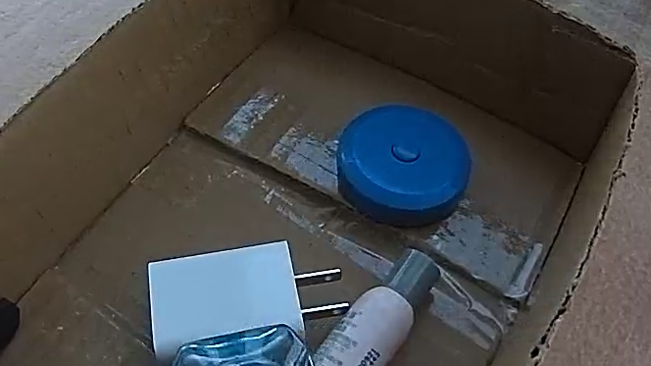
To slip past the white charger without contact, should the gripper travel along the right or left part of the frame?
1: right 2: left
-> 1
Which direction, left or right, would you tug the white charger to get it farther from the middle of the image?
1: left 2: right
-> 1
